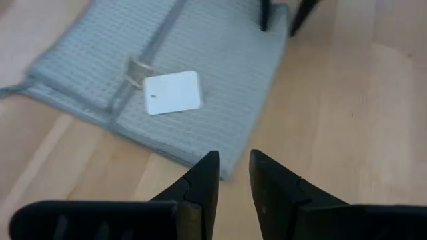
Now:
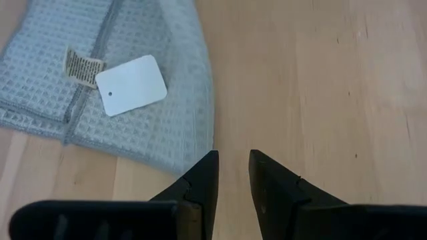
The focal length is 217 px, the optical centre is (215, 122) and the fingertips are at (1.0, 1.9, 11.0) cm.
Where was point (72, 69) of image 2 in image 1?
[128, 70]
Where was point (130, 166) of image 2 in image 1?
[161, 158]
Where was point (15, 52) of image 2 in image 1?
[69, 41]
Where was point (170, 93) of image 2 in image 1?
[206, 105]
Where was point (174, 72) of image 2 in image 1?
[214, 90]
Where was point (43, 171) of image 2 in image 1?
[81, 149]
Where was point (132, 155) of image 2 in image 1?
[165, 147]
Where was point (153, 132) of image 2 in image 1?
[185, 132]
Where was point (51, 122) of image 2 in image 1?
[96, 110]
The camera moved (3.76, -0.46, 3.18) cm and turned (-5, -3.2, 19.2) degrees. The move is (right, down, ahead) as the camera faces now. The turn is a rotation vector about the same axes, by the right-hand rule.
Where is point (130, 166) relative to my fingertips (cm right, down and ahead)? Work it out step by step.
Match in image 1: (161, 158)
Lens distortion: small
Without the rotation = (161, 158) rotated by (5, 3.2, -19.2) degrees = (185, 152)
Shift in x = 185 - 130 = 55 px
Pixels from centre = 185 - 215 = -30 px
Depth = (focal length * move right - pixels from centre * move ahead) / shift = (217 * 3.76 - (-30) * 3.18) / 55 = (815.92 - (-95.4)) / 55 = 911.32 / 55 = 16.6 cm
Right of the camera = (x - centre x) * depth / focal length = (130 - 215) * 16.6 / 217 = -6.5 cm
Down from the camera = (y - centre y) * depth / focal length = (166 - 122) * 16.6 / 217 = 3.4 cm
Offset = (right, down, depth) - fingertips = (-6.5, 3.4, 16.6) - (1.0, 1.9, 11.0) = (-7.5, 1.5, 5.6) cm
Between the fingers? no
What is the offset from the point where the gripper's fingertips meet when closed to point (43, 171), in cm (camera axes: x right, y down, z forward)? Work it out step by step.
Match in image 1: (81, 149)
Lens distortion: small
Without the rotation = (81, 149) rotated by (5, 3.2, -19.2) degrees = (111, 168)
Shift in x = 111 - 43 = 68 px
Pixels from centre = 111 - 215 = -104 px
Depth = (focal length * move right - pixels from centre * move ahead) / shift = (217 * 3.76 - (-104) * 3.18) / 68 = (815.92 - (-330.72)) / 68 = 1146.64 / 68 = 16.9 cm
Right of the camera ~ -13.6 cm
Down from the camera ~ 3.9 cm
Offset = (right, down, depth) - fingertips = (-13.6, 3.9, 16.9) - (1.0, 1.9, 11.0) = (-14.6, 2.0, 5.9) cm
Between the fingers? no
